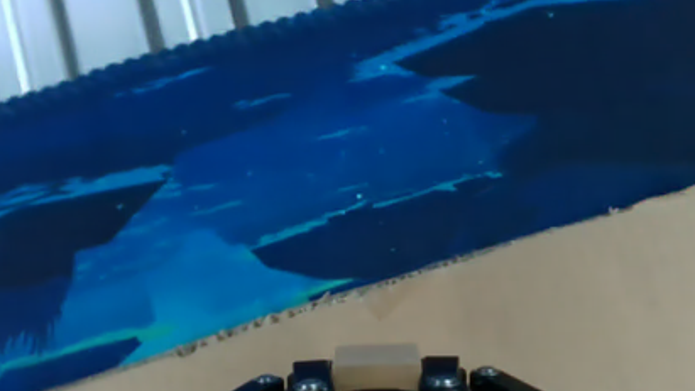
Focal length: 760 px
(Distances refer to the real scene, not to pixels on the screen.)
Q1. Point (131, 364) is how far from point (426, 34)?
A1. About 19.5 cm.

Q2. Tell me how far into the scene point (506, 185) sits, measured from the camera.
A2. Around 33.5 cm.

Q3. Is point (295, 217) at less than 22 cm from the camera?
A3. nope

